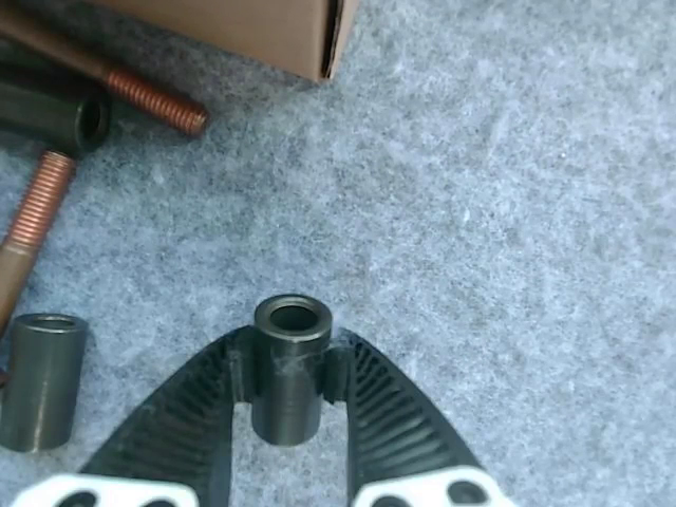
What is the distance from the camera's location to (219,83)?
0.412 feet

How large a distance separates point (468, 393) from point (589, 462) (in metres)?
0.041

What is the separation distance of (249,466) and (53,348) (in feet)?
0.194

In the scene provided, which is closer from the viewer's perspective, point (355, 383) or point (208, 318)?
point (355, 383)

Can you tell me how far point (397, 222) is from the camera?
12.8 centimetres

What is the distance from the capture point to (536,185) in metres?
0.129

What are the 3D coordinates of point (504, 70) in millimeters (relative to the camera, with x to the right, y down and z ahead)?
(42, -48, 126)

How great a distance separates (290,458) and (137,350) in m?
0.051

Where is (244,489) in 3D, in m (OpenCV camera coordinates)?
(-0.028, 0.065, 0.132)

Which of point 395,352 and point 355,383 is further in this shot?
point 395,352

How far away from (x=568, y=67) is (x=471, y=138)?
0.032 m

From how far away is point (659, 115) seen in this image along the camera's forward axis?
12.9cm

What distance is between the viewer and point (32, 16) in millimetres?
122

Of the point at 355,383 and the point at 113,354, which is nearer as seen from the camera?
the point at 355,383

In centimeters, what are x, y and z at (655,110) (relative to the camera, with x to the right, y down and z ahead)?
(8.3, -3.9, 12.8)

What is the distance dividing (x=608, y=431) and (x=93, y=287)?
148 millimetres

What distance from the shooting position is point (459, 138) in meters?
0.127

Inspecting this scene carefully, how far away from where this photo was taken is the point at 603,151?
12.9 centimetres

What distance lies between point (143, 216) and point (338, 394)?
0.069 meters

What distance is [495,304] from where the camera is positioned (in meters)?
0.131

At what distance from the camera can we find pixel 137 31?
0.409ft
